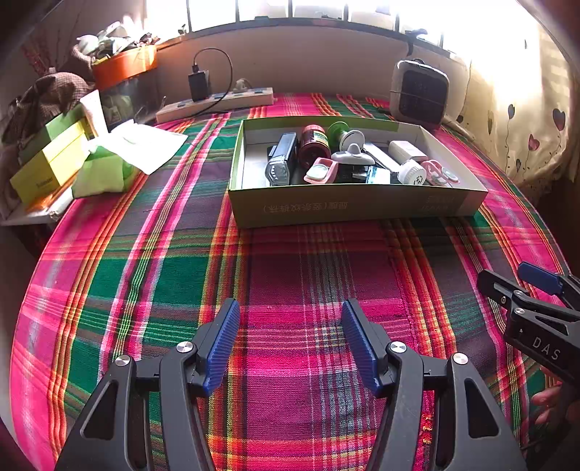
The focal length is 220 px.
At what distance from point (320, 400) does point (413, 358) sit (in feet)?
0.180

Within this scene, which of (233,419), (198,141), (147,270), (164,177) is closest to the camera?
(233,419)

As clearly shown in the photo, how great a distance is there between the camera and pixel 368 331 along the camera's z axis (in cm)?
8.2

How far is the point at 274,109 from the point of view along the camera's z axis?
360 mm

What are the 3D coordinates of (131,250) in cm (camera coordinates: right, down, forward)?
(-13.3, 0.3, 15.3)

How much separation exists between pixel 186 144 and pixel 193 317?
25.6cm

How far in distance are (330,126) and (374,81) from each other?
16.40 inches

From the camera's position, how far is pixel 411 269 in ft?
0.464

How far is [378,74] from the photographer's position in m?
0.423

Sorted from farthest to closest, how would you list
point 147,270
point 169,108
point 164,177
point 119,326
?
point 169,108, point 164,177, point 147,270, point 119,326

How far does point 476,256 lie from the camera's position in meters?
0.146

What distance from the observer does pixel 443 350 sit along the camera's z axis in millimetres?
103

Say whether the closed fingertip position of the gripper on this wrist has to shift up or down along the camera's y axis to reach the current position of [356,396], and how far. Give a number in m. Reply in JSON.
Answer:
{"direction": "down", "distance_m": 0.043}

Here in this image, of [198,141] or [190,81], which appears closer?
[198,141]

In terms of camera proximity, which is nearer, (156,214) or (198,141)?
(156,214)

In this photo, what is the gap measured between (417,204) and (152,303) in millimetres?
211

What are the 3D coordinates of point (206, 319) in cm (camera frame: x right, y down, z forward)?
(-4.9, 4.3, 12.1)

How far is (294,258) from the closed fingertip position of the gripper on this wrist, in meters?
0.032

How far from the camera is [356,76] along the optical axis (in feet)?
1.442

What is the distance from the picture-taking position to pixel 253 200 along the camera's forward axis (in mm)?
143

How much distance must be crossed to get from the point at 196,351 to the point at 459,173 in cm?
28.3

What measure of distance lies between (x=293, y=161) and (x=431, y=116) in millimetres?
343

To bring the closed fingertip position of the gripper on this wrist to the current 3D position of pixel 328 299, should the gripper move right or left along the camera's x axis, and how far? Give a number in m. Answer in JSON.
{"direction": "right", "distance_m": 0.024}

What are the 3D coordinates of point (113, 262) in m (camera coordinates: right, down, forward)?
(-0.149, 0.014, 0.145)

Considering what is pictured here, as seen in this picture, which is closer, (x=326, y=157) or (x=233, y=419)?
(x=233, y=419)

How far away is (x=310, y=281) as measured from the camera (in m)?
0.137

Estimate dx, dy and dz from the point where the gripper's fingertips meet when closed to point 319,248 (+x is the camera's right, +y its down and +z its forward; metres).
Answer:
(0.021, -0.033, 0.023)
